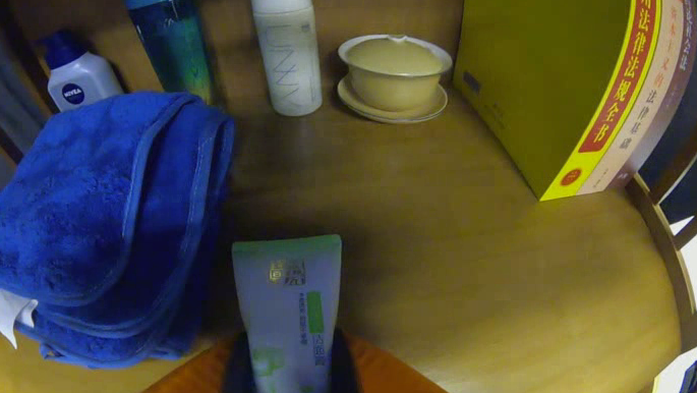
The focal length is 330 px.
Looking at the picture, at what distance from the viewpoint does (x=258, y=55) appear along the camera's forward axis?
25.7cm

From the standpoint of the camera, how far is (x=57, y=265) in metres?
0.10

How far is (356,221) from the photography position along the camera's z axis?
0.20 metres

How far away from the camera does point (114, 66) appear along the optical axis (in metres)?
0.23

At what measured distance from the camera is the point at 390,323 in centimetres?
15.4

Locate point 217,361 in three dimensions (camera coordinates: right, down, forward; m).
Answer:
(-0.046, 0.070, 0.102)

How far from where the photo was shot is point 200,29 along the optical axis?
0.20 metres

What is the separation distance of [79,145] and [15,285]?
9.4 cm

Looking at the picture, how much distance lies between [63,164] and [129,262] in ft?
0.26

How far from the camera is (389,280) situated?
17.0 cm

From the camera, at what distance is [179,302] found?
12.1cm

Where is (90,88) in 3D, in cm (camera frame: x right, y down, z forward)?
(-20.4, -10.7, 19.8)

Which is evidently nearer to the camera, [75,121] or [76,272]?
[76,272]

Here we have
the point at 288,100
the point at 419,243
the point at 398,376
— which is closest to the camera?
the point at 398,376

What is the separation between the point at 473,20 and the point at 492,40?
0.110 feet

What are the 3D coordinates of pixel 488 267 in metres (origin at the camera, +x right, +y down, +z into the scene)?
(0.081, 0.044, 0.174)

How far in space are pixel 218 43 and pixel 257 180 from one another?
0.15 m

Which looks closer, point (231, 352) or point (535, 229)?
point (231, 352)

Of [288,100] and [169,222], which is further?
[288,100]

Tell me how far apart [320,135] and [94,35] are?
22.8cm

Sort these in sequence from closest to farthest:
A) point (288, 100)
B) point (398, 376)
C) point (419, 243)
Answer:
1. point (398, 376)
2. point (419, 243)
3. point (288, 100)

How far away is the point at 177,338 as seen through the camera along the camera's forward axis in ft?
0.40

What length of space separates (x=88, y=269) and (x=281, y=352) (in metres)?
0.09
